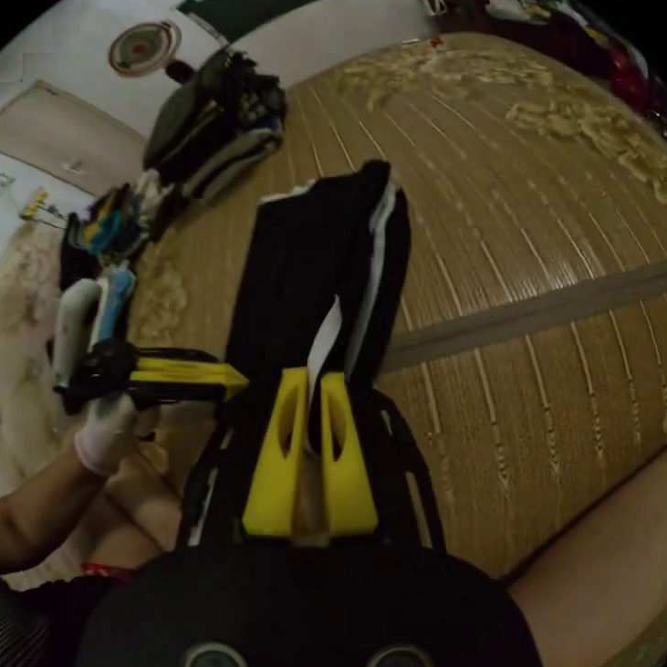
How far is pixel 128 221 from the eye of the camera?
894 millimetres

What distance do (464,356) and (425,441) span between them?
4.49 inches

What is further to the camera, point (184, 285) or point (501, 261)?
point (184, 285)

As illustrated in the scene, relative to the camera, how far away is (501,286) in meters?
0.306

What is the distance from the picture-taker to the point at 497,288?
30.8 centimetres

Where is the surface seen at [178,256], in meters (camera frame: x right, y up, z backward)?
(-0.501, 0.274, -0.748)

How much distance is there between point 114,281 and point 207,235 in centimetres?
53.9

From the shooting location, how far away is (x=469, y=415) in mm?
272

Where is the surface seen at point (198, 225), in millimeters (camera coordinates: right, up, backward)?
(-429, 372, -750)

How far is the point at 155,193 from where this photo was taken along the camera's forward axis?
852mm

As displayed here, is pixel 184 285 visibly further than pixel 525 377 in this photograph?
Yes

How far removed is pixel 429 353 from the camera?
31.7cm

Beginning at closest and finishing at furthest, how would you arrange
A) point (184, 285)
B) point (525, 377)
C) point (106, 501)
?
point (525, 377), point (106, 501), point (184, 285)

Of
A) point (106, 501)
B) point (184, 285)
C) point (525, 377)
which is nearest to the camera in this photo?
point (525, 377)

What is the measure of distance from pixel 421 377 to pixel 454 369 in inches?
1.71

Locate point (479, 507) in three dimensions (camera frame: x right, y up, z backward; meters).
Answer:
(0.178, -0.191, -0.228)

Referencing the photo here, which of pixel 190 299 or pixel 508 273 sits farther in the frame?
pixel 190 299

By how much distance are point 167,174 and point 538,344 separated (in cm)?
99.1

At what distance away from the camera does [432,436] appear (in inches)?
11.04

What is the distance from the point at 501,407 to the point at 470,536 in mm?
159

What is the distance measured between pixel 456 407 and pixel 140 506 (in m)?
0.669

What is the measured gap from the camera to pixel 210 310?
0.550 m

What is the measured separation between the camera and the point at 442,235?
367 millimetres
